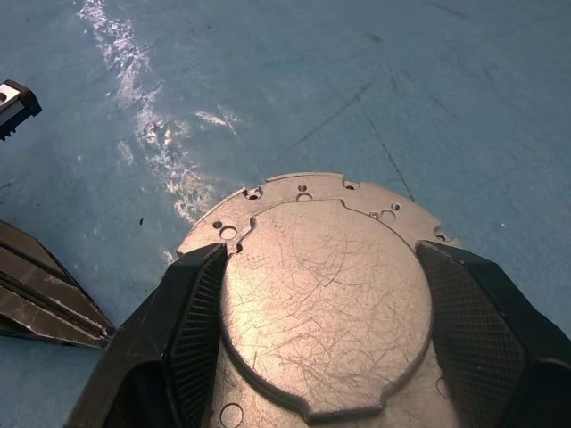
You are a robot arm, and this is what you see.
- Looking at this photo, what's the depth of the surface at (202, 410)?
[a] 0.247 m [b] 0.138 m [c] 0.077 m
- c
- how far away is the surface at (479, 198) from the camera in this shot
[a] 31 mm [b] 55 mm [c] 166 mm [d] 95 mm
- c
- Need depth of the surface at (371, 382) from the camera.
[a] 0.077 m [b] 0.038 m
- a
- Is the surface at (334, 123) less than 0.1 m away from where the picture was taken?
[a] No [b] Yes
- a
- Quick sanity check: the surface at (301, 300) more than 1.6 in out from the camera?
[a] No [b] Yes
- b
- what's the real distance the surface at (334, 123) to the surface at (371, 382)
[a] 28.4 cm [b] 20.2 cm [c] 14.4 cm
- c
